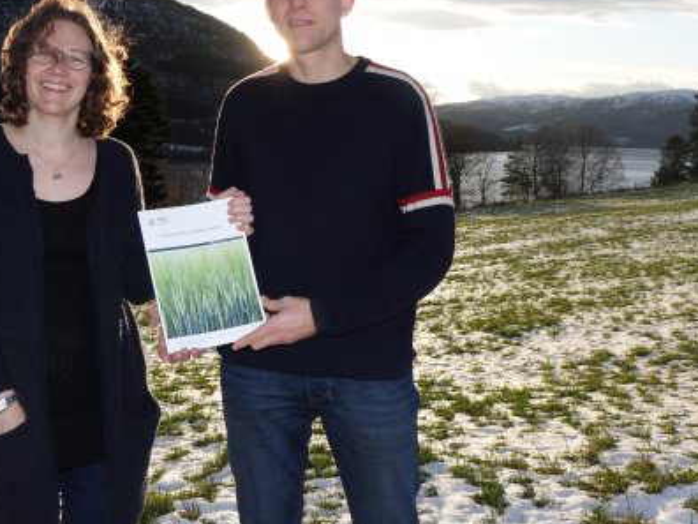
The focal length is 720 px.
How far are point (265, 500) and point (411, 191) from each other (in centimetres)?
155

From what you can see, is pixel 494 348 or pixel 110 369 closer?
pixel 110 369

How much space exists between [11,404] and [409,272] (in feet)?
6.10

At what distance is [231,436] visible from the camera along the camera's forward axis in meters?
3.46

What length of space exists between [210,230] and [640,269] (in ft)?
70.0

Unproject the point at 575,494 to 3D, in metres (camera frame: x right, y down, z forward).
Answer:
(2.01, 2.06, 6.75)

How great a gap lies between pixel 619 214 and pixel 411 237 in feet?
138

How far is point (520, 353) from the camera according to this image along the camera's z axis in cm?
1337

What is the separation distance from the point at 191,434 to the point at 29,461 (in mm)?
5958

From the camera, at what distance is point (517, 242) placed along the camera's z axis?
109ft

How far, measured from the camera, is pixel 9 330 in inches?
125

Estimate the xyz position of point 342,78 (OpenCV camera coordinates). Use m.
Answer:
(-0.03, -0.85, 3.27)

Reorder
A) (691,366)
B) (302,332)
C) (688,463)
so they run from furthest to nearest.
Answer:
1. (691,366)
2. (688,463)
3. (302,332)

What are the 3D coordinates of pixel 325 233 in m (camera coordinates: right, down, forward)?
(-0.11, -0.13, 3.21)

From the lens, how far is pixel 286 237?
327cm

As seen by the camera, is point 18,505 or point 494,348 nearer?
point 18,505

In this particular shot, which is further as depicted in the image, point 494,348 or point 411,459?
point 494,348

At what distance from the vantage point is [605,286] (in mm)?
19859

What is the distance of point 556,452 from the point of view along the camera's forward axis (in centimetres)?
801

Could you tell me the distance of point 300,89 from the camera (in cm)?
330

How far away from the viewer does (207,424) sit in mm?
9512

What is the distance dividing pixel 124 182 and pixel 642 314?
1464cm

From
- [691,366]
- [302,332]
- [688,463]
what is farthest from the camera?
[691,366]
